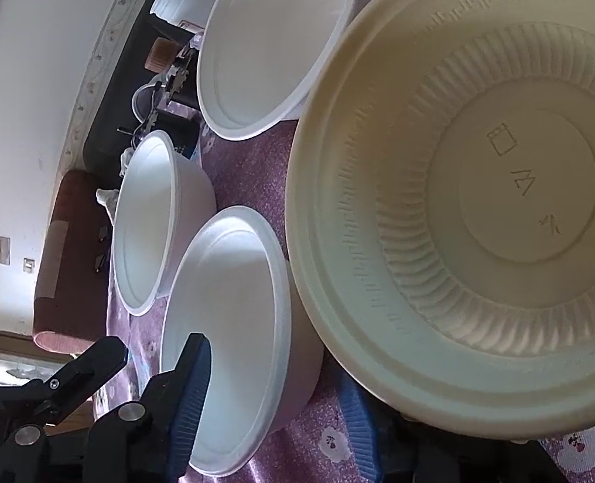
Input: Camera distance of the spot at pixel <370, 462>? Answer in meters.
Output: Approximately 0.067m
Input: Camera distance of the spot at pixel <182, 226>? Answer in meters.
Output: Approximately 0.244m
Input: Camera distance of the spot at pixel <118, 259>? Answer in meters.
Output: Approximately 0.329m
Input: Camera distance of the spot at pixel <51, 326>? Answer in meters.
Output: Approximately 1.164m
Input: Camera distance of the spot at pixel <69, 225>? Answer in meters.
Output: Approximately 1.487m
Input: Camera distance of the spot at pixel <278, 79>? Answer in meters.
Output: Approximately 0.239m
